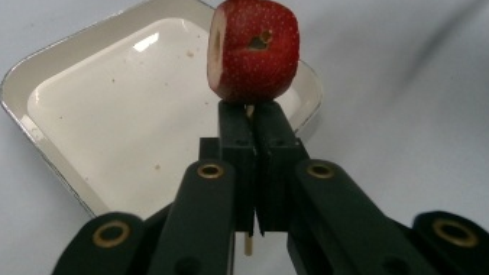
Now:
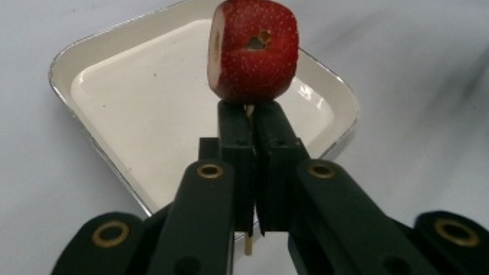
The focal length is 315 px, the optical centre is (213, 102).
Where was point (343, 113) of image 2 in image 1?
[308, 99]
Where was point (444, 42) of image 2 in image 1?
[418, 15]
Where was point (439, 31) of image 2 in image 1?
[412, 4]
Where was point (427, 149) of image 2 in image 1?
[400, 127]
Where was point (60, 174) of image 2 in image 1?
[14, 191]
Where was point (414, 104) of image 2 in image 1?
[386, 82]
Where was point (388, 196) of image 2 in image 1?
[358, 179]
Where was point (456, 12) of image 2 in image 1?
out of view
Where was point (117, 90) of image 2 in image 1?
[74, 100]
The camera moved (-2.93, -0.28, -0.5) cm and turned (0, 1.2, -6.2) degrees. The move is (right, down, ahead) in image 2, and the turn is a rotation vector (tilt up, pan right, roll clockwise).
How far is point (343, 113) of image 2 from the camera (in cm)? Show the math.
In image 1: (308, 99)
Lens distortion: small
Without the rotation = (308, 99) rotated by (0, -1.2, 6.2) degrees = (301, 109)
Disparity in x = 301 - 343 = -42 px
Pixels from centre = 301 - 213 = 88 px
Depth = (focal length * move right - pixels from centre * move ahead) / disparity = (315 * (-2.93) - 88 * (-0.5)) / (-42) = (-922.95 - (-44)) / (-42) = -878.95 / (-42) = 20.9 cm
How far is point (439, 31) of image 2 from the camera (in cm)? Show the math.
In image 1: (412, 4)
Lens distortion: small
Without the rotation = (412, 4) rotated by (0, -1.2, 6.2) degrees = (412, 27)
Disparity in x = 412 - 439 = -27 px
Pixels from centre = 412 - 213 = 199 px
Depth = (focal length * move right - pixels from centre * move ahead) / disparity = (315 * (-2.93) - 199 * (-0.5)) / (-27) = (-922.95 - (-99.5)) / (-27) = -823.45 / (-27) = 30.5 cm
